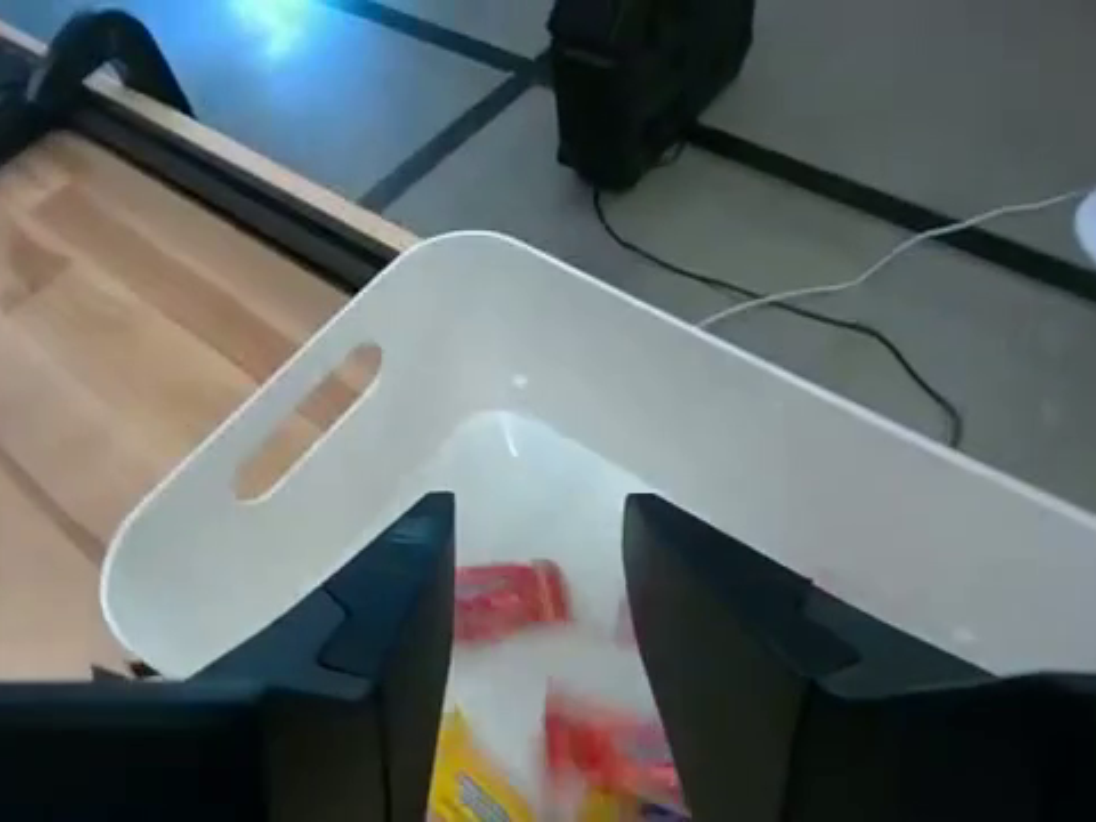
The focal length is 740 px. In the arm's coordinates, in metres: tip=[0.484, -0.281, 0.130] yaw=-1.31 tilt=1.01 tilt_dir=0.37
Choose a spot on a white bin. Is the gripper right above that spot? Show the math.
White bin: at (677, 478)
Spot straight below the gripper: (595, 732)
Offset right in the image: about 0.032 m
Offset up in the image: about 0.072 m
Image right, in the arm's axes = (cos(yaw), sin(yaw)) = (cos(-1.31), sin(-1.31)) = (0.258, -0.966)
Image up, in the arm's axes = (-sin(yaw), cos(yaw)) = (0.966, 0.258)
Move = offset right * image right + offset up * image up = 0.032 * (0.258, -0.966) + 0.072 * (0.966, 0.258) = (0.078, -0.012) m
New position = tip + move = (0.484, -0.281) + (0.078, -0.012) = (0.562, -0.293) m
Length of the move = sqrt(0.078^2 + (-0.012)^2) = 0.079 m
Lined up (within 0.02 m)? 0.079 >= 0.02, so no
